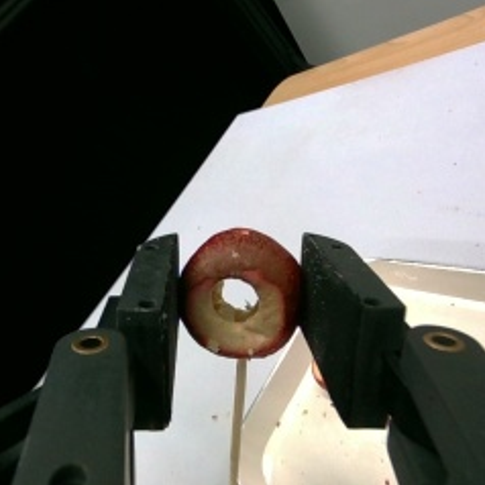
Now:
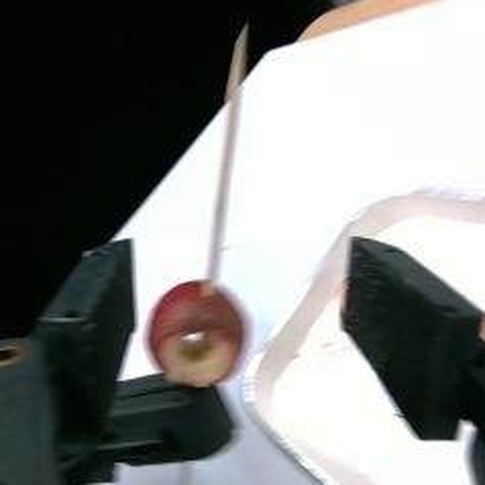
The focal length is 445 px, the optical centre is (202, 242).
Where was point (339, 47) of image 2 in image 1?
[300, 116]
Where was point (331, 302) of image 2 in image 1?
[306, 369]
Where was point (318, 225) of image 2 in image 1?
hidden
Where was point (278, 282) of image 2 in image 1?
hidden
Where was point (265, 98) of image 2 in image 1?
[237, 163]
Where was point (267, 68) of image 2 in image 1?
[237, 133]
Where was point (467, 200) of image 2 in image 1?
[418, 272]
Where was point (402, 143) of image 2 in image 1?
[361, 212]
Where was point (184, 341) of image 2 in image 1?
moved
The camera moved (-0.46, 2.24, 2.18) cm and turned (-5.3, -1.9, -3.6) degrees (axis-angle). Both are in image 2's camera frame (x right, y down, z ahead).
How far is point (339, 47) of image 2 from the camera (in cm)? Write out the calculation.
In image 1: (300, 116)
Lens distortion: small
With the camera's turn undone = (300, 116) rotated by (5.3, 1.9, 3.6) degrees = (328, 76)
Shift in y = 76 - 47 = 29 px
Pixels from centre = 76 - 242 = -166 px
Depth = (focal length · move down - pixels from centre · move ahead) / shift = (445 · 2.24 - (-166) · 2.18) / 29 = (996.8 - (-361.88)) / 29 = 1358.68 / 29 = 46.9 cm
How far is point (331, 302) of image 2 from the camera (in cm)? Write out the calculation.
In image 1: (306, 369)
Lens distortion: small
With the camera's turn undone = (306, 369) rotated by (5.3, 1.9, 3.6) degrees = (312, 333)
Shift in y = 333 - 302 = 31 px
Pixels from centre = 333 - 242 = 91 px
Depth = (focal length · move down - pixels from centre · move ahead) / shift = (445 · 2.24 - 91 · 2.18) / 31 = (996.8 - 198.38) / 31 = 798.42 / 31 = 25.8 cm
